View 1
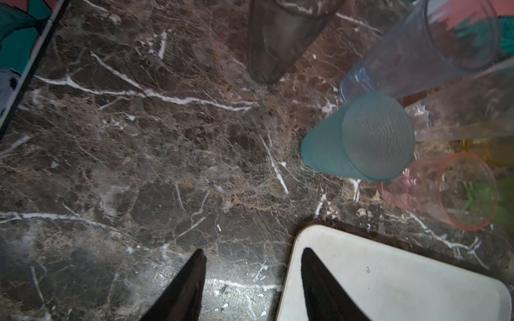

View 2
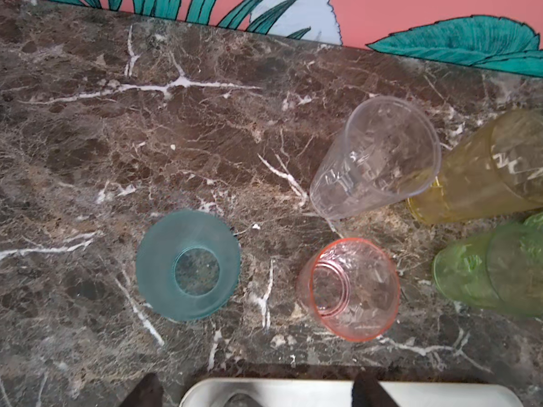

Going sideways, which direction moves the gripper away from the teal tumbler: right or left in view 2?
right

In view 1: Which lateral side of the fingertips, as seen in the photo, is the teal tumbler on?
right

